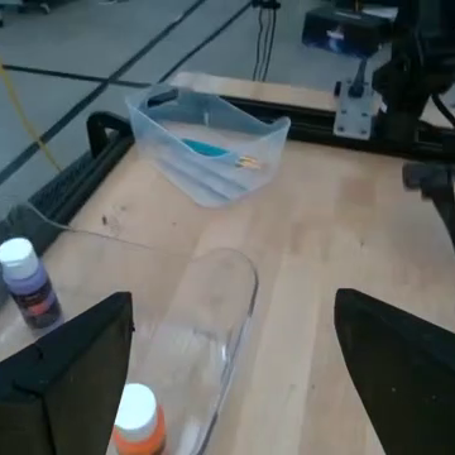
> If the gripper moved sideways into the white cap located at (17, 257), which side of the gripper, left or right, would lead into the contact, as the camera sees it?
Left
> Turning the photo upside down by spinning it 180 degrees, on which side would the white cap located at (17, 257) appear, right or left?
Right
